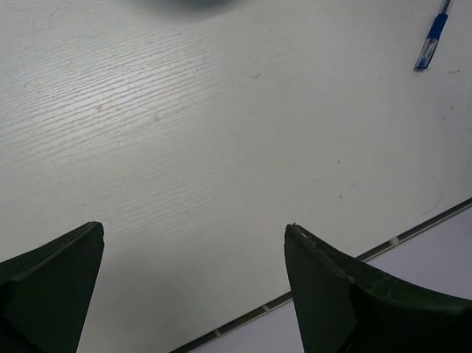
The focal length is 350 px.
Q1. At what distance from the camera does the blue pen near (x=432, y=40) appear?
A1. Close to 14.3 in.

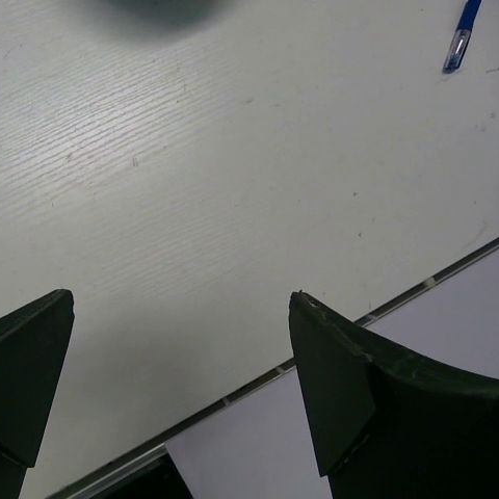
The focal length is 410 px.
Q2. At what distance from the camera does the blue pen near (x=462, y=36) appear?
A2. Close to 13.9 in.

